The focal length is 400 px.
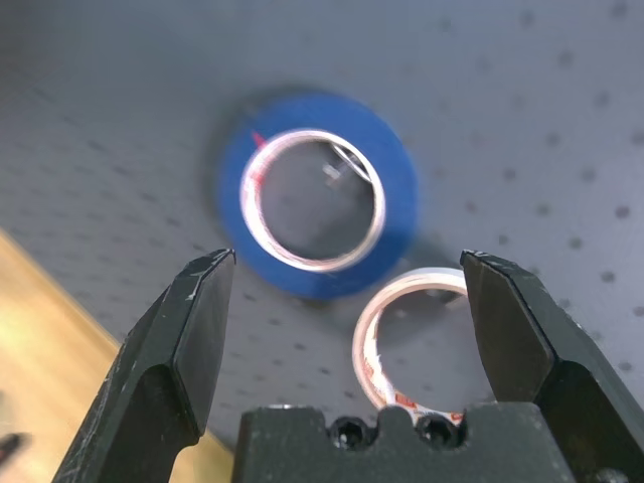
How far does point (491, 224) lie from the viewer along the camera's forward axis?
8.36 inches

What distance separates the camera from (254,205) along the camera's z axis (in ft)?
0.782

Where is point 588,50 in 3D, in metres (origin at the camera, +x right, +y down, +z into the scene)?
(0.119, -0.083, 0.176)

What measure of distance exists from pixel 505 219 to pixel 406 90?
8.5cm

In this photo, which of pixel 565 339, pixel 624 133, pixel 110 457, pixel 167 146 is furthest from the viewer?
pixel 167 146

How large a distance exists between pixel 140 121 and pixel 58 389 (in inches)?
7.88

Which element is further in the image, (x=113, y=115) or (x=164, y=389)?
(x=113, y=115)

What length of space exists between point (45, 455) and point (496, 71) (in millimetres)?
347

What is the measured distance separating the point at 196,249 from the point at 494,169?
7.63 inches

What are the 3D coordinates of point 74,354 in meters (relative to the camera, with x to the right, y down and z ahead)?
(-0.189, 0.091, 0.308)

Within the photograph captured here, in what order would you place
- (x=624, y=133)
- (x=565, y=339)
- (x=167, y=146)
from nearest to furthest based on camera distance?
1. (x=565, y=339)
2. (x=624, y=133)
3. (x=167, y=146)

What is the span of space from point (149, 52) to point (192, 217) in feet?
0.343

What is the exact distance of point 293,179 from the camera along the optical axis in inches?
9.27

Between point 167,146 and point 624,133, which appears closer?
point 624,133

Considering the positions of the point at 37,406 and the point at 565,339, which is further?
the point at 37,406

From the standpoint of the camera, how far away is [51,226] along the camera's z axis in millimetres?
316

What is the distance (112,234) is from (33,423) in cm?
13.5

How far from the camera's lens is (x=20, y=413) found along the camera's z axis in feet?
0.859

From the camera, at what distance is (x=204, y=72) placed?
235 millimetres

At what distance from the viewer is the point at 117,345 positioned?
1.099ft

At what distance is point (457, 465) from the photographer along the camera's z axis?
0.053 m

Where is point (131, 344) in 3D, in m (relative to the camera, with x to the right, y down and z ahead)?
(-0.038, 0.021, 0.080)

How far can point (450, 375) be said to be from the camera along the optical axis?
0.248m
